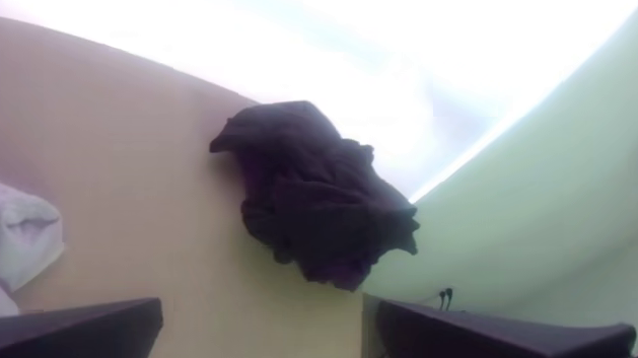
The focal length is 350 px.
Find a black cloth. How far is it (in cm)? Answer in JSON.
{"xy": [330, 215], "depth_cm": 38.2}
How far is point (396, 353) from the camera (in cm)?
9.1
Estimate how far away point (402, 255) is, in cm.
112.7
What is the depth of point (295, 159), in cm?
43.7
